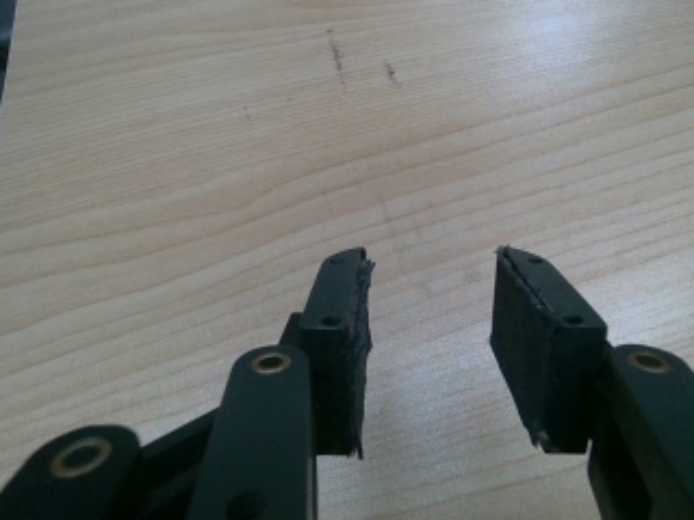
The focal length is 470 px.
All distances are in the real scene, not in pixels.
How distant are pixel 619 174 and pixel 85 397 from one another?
194 mm

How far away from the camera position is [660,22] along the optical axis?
0.197m

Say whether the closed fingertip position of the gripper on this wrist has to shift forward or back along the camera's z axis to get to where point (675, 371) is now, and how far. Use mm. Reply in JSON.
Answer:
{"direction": "back", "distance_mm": 46}

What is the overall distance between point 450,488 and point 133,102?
19.9 cm

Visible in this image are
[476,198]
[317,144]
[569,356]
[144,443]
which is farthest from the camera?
[317,144]

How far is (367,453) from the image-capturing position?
13.1 centimetres

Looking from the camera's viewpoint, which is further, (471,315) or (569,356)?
(471,315)

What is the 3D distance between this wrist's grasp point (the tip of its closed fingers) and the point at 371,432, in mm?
54

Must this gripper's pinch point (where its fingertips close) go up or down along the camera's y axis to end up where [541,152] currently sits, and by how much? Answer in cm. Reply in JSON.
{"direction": "up", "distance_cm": 4.3}

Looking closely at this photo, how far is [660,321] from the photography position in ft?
0.447

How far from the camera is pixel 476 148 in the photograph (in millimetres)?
177

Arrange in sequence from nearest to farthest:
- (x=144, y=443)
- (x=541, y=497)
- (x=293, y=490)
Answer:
1. (x=293, y=490)
2. (x=541, y=497)
3. (x=144, y=443)

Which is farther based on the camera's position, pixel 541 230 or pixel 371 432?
pixel 541 230

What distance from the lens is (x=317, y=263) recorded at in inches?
6.40

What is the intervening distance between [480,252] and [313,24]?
5.60 inches

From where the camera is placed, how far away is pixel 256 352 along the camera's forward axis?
76 mm

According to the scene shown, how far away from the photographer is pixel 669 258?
0.477 feet

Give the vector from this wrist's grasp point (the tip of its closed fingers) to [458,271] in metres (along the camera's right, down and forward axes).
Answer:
(0.018, 0.002, 0.043)

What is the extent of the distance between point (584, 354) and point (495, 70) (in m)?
0.159

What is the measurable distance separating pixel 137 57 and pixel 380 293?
169 millimetres

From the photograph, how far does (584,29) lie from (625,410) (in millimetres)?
199

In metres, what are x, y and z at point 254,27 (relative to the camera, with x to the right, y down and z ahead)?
(-0.044, -0.112, 0.229)

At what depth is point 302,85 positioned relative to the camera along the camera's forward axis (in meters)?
0.205

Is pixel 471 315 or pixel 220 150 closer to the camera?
pixel 471 315

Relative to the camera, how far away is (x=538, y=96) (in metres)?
0.186

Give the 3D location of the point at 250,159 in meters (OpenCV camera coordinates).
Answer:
(-0.037, -0.040, 0.189)

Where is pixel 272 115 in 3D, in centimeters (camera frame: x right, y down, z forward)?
(-3.1, -6.0, 19.9)
